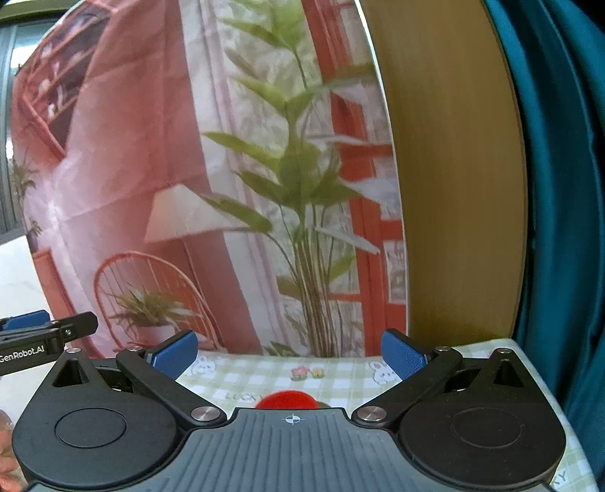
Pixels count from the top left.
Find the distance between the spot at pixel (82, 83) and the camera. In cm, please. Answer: 51.2 cm
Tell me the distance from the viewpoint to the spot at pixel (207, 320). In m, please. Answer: 0.762 m
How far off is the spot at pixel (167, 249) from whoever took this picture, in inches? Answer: 26.2 in
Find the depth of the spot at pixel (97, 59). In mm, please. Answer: 483 mm
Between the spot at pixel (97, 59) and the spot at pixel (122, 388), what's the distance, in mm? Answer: 866 mm
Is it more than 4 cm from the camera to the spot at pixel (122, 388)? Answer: Yes
